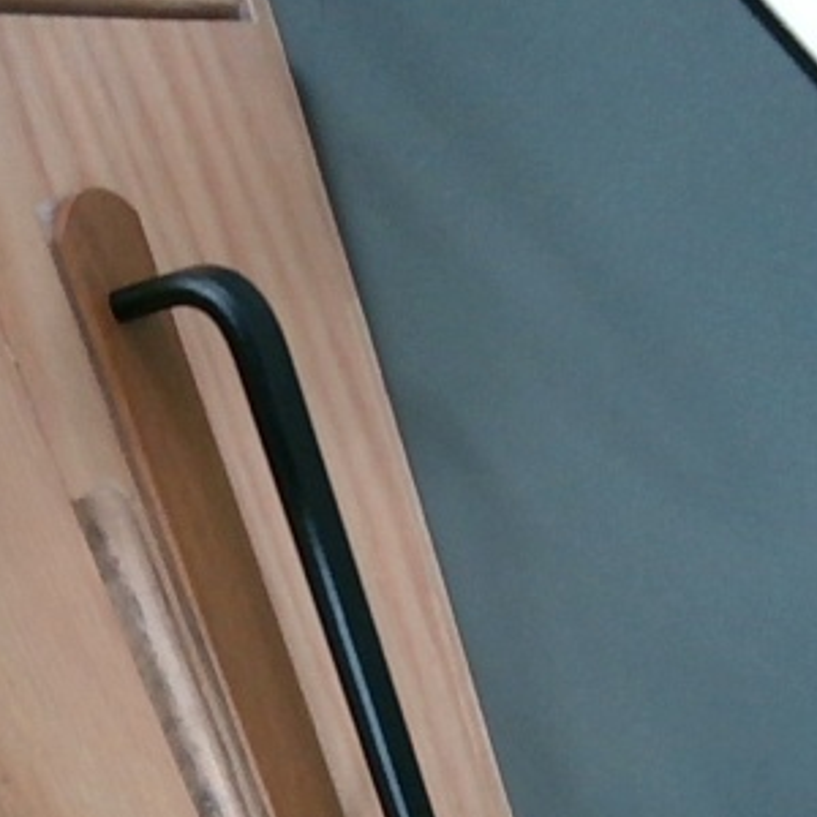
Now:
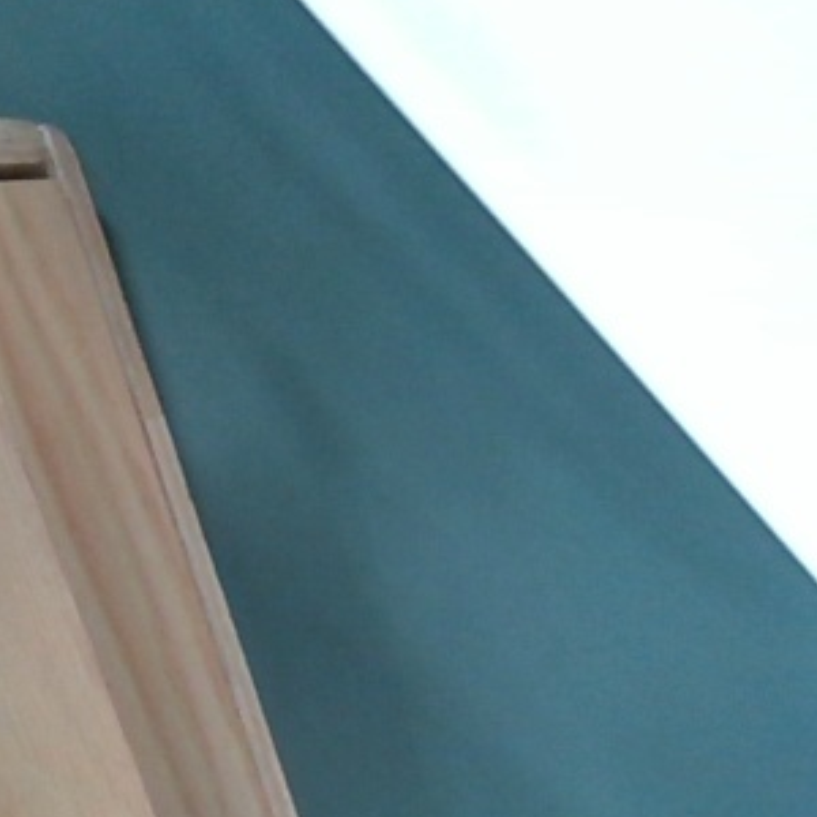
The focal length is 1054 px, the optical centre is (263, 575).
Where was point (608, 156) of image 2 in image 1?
out of view
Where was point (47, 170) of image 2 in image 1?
[242, 12]
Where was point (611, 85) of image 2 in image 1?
out of view
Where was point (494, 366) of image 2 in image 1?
[775, 230]
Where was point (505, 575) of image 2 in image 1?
[763, 473]
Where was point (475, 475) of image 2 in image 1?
[738, 358]
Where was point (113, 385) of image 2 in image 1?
[317, 262]
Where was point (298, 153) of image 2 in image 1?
out of view
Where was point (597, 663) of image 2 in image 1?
out of view
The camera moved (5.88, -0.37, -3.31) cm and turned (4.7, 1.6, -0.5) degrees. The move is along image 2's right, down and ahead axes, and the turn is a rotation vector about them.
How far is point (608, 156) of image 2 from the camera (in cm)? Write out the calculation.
In image 1: out of view, so can't triangulate
Depth: about 28.6 cm
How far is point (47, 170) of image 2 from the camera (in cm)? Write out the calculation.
In image 1: (242, 12)
Lens distortion: small
Corrected for the turn = (242, 12) rotated by (-4.7, -1.6, 0.5) degrees = (218, 118)
Disparity in x = 218 - 47 = 171 px
Pixels from centre = 218 - 263 = -45 px
Depth = (focal length * move right - pixels from centre * move ahead) / disparity = (1054 * 5.88 - (-45) * (-3.31)) / 171 = (6197.52 - 148.95) / 171 = 6048.57 / 171 = 35.4 cm
